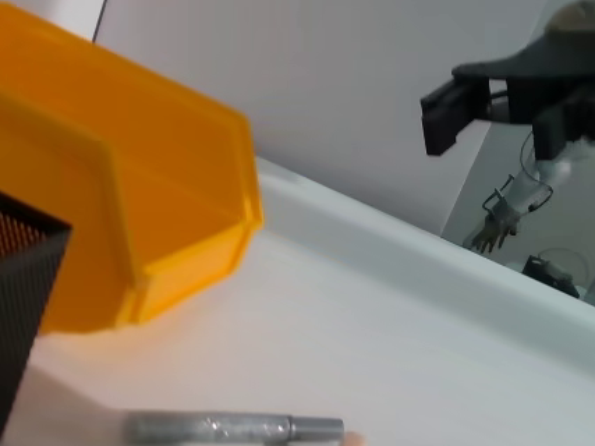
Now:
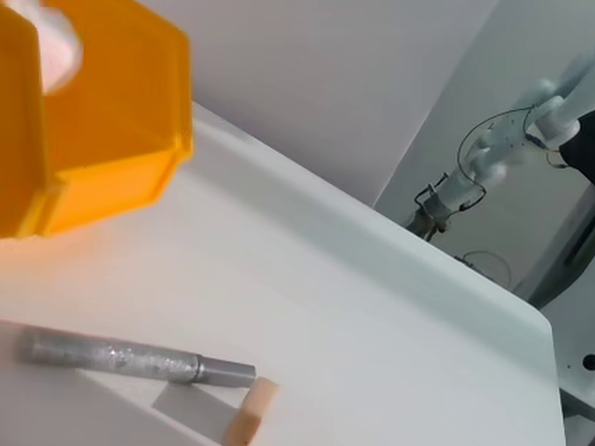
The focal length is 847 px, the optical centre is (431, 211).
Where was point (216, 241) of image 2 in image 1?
[294, 297]
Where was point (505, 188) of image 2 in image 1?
[572, 184]
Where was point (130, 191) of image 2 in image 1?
[210, 267]
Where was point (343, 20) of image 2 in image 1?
[389, 59]
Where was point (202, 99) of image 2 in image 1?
[266, 151]
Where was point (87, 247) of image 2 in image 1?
[177, 322]
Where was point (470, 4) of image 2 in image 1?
[509, 28]
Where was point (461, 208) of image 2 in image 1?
[530, 209]
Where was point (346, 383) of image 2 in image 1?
[429, 423]
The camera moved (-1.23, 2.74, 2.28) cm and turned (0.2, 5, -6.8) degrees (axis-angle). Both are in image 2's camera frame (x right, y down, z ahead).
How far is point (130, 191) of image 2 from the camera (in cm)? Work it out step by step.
In image 1: (210, 267)
Lens distortion: small
With the camera's turn undone = (210, 267) rotated by (-0.2, -5, 6.8) degrees = (124, 240)
Shift in y = 240 - 191 = 49 px
Pixels from centre = 240 - 211 = 29 px
Depth = (focal length * move down - pixels from centre * move ahead) / shift = (847 * 2.74 - 29 * 2.28) / 49 = (2320.78 - 66.12) / 49 = 2254.66 / 49 = 46.0 cm
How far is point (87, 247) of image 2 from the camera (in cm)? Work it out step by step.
In image 1: (177, 322)
Lens distortion: small
With the camera's turn undone = (177, 322) rotated by (-0.2, -5, 6.8) degrees = (82, 292)
Shift in y = 292 - 247 = 45 px
Pixels from centre = 292 - 211 = 81 px
Depth = (focal length * move down - pixels from centre * move ahead) / shift = (847 * 2.74 - 81 * 2.28) / 45 = (2320.78 - 184.68) / 45 = 2136.1 / 45 = 47.5 cm
